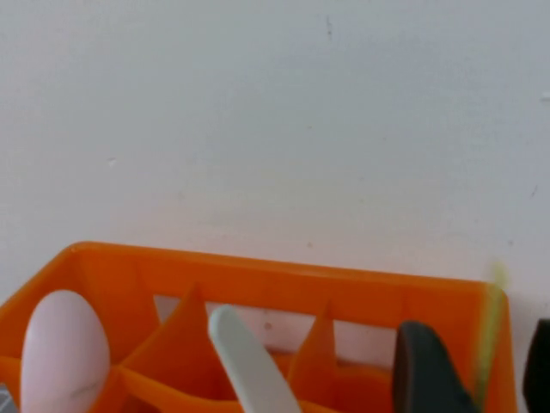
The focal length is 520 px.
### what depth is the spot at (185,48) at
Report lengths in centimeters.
22.9

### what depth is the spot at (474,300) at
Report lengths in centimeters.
21.8

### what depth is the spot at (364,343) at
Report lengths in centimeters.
26.4

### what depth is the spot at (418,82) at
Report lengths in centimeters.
20.8

